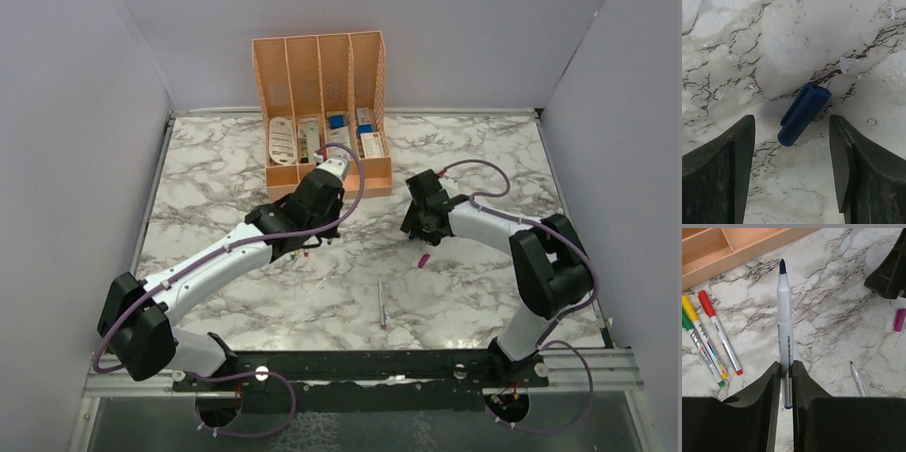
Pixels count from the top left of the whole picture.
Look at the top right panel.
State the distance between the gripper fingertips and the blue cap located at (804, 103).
About 1.5cm
